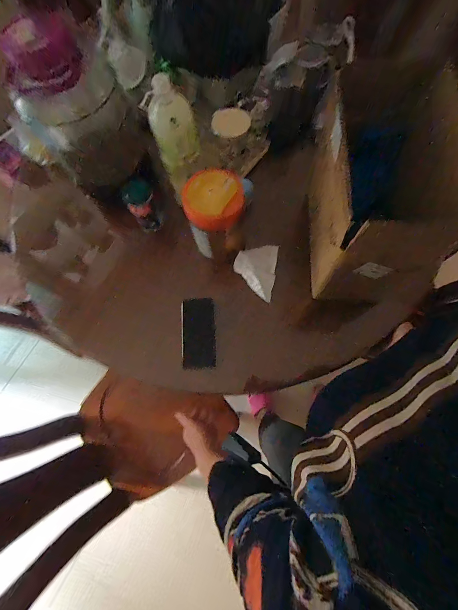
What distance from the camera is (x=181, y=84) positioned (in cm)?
79.9

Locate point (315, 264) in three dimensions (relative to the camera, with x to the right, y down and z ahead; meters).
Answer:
(0.189, -0.089, 0.578)

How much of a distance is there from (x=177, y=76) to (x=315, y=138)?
17.59 inches

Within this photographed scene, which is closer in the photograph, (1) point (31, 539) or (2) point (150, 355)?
(1) point (31, 539)

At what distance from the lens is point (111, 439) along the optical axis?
0.934 m

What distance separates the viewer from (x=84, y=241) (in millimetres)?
1723

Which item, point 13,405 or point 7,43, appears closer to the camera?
point 7,43

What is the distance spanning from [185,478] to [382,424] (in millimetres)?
992

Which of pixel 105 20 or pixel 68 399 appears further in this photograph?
pixel 68 399

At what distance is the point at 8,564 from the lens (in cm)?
54.6

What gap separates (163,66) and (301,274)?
2.325 feet

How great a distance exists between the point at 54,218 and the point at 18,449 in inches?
51.91

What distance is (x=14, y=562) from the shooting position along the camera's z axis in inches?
21.91

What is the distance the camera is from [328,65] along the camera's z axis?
2.454ft

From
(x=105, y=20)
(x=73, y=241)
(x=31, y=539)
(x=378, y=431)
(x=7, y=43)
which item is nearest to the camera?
(x=378, y=431)

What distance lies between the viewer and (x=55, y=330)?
1022 millimetres

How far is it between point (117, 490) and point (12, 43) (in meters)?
1.117

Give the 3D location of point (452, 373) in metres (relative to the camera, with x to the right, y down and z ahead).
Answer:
(0.175, 0.054, 0.205)

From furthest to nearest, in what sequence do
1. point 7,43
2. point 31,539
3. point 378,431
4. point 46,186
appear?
point 46,186, point 31,539, point 7,43, point 378,431

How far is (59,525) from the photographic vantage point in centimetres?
67.5

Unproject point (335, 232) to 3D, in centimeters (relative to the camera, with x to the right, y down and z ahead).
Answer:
(18.3, -12.4, 45.4)

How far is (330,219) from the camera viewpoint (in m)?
0.477

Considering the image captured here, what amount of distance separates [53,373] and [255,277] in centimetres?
195.5
